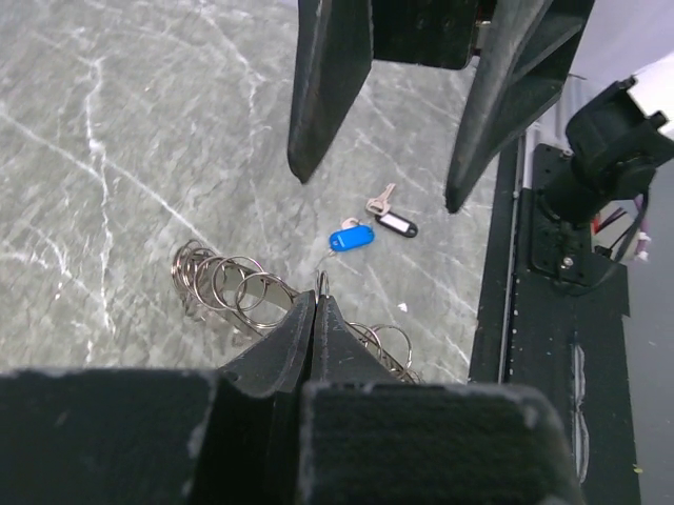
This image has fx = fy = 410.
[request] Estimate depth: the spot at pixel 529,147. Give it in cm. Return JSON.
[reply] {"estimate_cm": 53.7}
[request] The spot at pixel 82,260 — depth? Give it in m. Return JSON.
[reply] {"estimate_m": 0.369}
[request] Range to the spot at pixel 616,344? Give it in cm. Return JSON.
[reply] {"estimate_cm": 40.4}
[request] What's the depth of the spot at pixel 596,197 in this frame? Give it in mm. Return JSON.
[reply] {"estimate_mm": 424}
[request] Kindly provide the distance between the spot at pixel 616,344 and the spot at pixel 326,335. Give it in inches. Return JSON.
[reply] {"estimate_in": 16.4}
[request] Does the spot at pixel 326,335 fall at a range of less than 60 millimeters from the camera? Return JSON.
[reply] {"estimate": false}
